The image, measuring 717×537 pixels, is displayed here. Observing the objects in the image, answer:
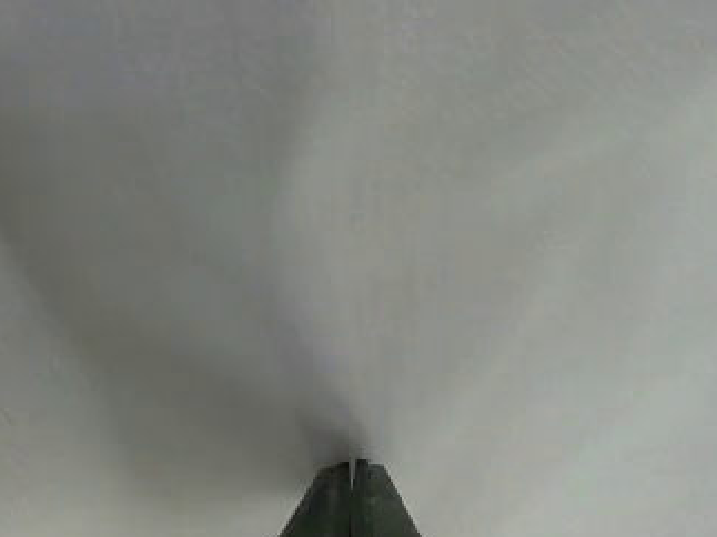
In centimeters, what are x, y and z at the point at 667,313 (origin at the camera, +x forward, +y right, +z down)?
(14.9, 5.3, 0.8)

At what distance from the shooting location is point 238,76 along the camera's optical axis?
0.106 metres

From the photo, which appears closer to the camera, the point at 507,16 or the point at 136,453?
the point at 507,16

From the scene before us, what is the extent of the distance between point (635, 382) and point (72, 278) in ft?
0.329

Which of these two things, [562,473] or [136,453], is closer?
[136,453]

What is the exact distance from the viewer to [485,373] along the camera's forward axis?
147mm

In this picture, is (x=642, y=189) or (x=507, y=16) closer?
(x=507, y=16)

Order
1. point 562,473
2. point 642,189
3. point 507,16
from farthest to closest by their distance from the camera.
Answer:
1. point 562,473
2. point 642,189
3. point 507,16

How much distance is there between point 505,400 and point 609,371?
0.78 inches

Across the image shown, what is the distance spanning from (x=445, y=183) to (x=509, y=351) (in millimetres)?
37

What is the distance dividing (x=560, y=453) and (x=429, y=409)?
3.4cm

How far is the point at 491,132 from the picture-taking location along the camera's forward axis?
11.8 centimetres

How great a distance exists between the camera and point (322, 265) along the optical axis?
0.412 ft

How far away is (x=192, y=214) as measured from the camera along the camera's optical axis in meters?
0.116

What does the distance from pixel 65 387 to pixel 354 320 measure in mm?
44

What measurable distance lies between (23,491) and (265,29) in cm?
8.6

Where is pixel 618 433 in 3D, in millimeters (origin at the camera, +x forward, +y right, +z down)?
(167, 51, 32)

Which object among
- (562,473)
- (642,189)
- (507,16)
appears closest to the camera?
(507,16)

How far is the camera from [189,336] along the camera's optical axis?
128mm

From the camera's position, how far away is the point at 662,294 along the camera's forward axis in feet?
0.478

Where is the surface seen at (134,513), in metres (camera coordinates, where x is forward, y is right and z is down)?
(0.149, -0.040, 0.043)

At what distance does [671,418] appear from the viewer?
168 millimetres

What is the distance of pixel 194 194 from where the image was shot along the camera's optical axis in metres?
0.114
